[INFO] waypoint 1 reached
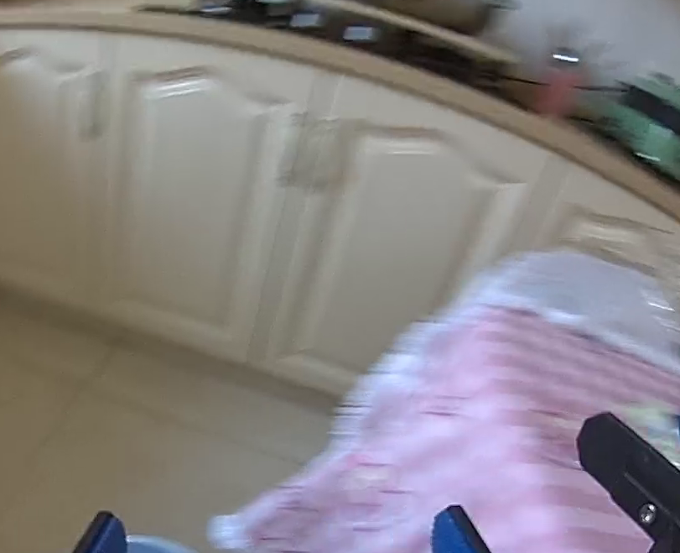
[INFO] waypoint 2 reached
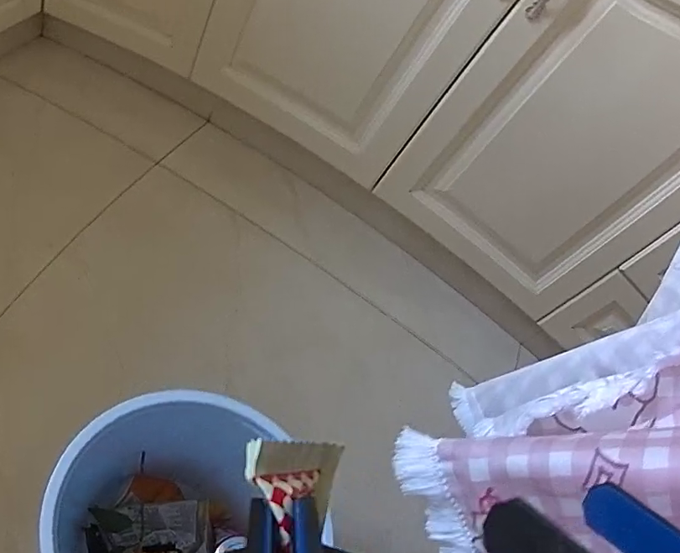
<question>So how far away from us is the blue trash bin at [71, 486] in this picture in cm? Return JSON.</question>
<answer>{"estimate_cm": 35.3}</answer>
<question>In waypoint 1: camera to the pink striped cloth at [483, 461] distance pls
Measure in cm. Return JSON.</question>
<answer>{"estimate_cm": 24.6}</answer>
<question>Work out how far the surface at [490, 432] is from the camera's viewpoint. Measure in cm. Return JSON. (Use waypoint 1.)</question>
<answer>{"estimate_cm": 25.3}</answer>
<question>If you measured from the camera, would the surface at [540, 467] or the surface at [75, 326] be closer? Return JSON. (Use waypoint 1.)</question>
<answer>{"estimate": "surface at [540, 467]"}</answer>
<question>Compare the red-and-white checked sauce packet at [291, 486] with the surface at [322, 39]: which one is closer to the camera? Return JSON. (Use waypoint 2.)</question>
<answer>{"estimate": "red-and-white checked sauce packet at [291, 486]"}</answer>
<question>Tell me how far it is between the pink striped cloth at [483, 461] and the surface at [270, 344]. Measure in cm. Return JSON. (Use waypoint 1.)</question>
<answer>{"estimate_cm": 86.2}</answer>
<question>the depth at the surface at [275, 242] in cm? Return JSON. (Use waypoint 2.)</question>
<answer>{"estimate_cm": 87.5}</answer>
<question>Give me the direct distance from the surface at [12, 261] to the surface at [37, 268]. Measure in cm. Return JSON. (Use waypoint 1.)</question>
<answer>{"estimate_cm": 8.1}</answer>
